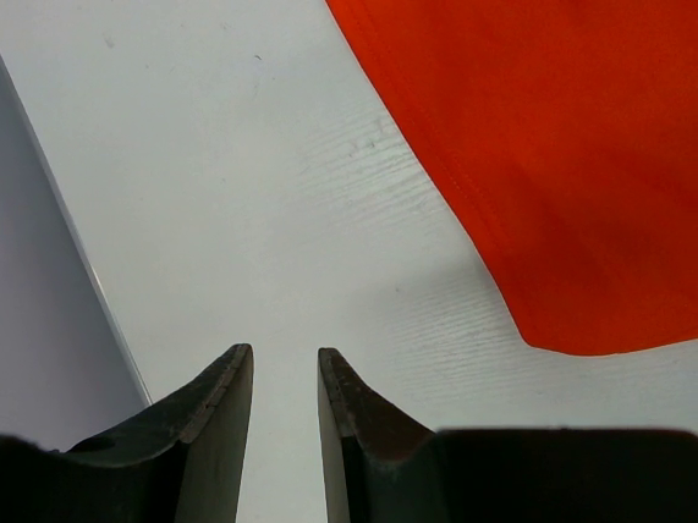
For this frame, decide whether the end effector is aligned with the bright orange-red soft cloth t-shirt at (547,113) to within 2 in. Nope.
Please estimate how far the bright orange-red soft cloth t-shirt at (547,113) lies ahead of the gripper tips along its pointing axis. Still 4.7 in.
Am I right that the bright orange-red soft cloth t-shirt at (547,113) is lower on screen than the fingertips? Nope.
